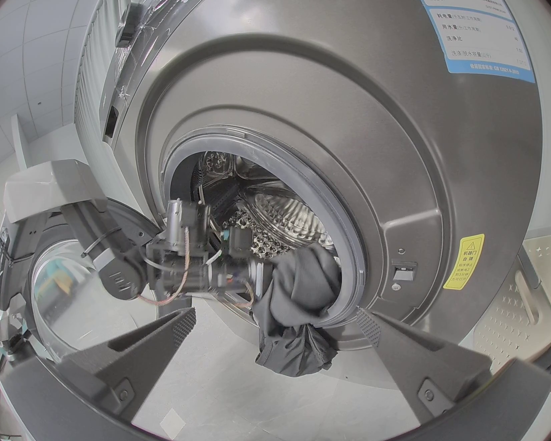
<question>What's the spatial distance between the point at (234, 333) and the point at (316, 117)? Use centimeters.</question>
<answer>73.1 centimeters.</answer>
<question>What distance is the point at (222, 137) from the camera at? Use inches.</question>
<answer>5.5 inches.</answer>
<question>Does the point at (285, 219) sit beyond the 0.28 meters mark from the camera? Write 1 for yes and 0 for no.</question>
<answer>1</answer>
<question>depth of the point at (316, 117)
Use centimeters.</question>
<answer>10.0 centimeters.</answer>
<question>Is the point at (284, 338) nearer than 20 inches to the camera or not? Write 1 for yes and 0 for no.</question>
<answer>1</answer>
